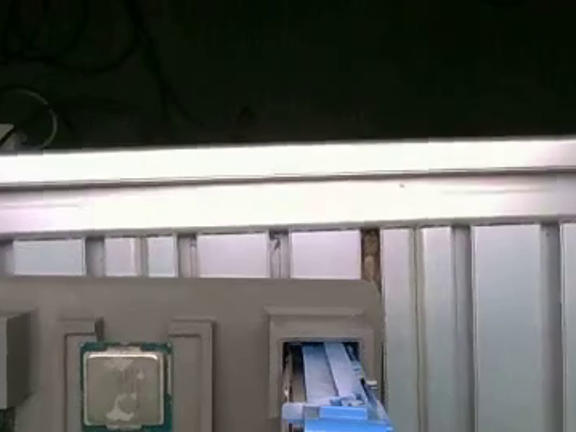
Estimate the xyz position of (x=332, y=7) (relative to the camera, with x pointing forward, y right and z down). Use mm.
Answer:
(1125, 79, -367)

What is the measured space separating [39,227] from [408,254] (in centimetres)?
16.2

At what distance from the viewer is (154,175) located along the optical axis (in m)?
0.278

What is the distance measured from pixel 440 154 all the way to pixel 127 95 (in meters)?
0.928

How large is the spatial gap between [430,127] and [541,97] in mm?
208

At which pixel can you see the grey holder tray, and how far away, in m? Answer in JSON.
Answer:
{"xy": [220, 299], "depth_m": 0.268}

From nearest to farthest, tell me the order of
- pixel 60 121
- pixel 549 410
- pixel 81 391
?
pixel 81 391 < pixel 549 410 < pixel 60 121

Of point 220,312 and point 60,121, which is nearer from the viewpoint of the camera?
point 220,312

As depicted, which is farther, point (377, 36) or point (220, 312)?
point (377, 36)

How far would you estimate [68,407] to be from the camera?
25.9 cm

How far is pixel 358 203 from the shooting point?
27.9cm

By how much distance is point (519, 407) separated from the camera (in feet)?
0.913

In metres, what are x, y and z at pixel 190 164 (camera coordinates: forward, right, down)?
(0.278, -0.042, -0.022)

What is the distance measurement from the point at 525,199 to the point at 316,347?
0.123m

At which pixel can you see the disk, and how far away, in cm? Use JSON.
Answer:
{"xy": [332, 368], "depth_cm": 19.3}

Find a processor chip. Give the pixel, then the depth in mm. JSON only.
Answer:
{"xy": [124, 387], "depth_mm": 255}

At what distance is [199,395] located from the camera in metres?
0.259

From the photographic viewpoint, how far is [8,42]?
1.120 m

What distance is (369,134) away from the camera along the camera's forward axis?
1125mm

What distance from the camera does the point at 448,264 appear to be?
0.914ft
